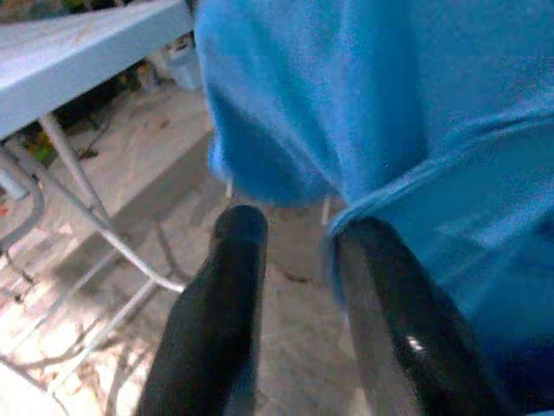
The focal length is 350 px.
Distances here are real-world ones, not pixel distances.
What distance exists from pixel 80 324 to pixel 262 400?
23.63 inches

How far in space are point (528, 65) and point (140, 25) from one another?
0.510m

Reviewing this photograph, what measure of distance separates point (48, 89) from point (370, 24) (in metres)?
0.433

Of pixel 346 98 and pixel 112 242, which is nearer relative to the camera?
pixel 346 98

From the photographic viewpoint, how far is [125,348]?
0.922 meters

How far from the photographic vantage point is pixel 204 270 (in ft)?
0.233

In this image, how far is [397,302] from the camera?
0.063 meters

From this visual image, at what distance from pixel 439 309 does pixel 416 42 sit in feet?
0.211

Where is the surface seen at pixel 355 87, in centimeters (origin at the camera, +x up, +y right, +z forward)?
(3.1, 2.0, 9.3)

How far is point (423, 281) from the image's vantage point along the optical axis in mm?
67

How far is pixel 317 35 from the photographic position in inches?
3.73

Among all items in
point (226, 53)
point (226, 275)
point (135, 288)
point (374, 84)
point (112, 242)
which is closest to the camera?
point (226, 275)

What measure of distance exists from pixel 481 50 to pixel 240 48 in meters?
0.067

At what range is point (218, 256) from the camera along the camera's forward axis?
0.244 feet

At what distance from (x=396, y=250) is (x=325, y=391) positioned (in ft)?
2.566

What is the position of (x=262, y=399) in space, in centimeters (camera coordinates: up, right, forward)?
(-42.9, -3.7, 76.5)

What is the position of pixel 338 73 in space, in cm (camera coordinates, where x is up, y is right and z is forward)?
(3.5, 1.6, 9.5)

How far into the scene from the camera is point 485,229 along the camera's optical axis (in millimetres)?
100

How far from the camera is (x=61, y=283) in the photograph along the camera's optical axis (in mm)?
1136

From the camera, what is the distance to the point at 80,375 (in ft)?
2.941

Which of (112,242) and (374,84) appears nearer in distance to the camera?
(374,84)

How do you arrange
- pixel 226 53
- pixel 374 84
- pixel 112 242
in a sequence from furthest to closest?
pixel 112 242 → pixel 226 53 → pixel 374 84

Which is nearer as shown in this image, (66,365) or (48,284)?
(66,365)
